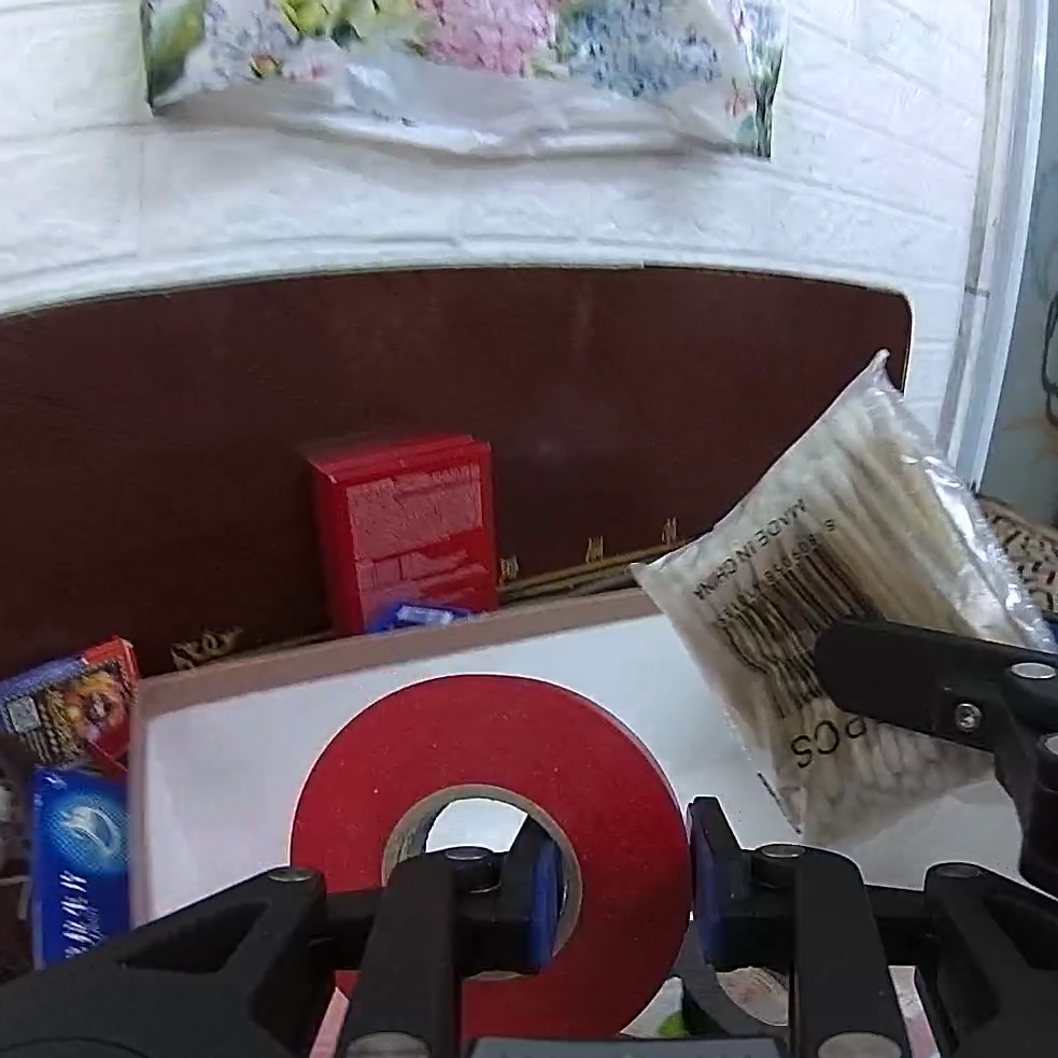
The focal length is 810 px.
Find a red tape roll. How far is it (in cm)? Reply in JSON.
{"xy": [485, 763], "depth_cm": 11.0}
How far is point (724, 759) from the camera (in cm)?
38.4
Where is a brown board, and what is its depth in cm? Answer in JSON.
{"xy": [66, 451], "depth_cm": 29.8}
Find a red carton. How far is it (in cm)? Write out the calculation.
Pixel: (405, 526)
Opposite edges: (394, 437), (421, 606)
Apparent size = sqrt((421 - 394)**2 + (606 - 437)**2) = 171 px
True size ~ 9.0 cm
Distance from the camera = focal length * true size / apparent size = 810 * 9.0 / 171 = 42.6 cm
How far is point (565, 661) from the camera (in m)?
0.31
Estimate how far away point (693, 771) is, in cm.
37.6
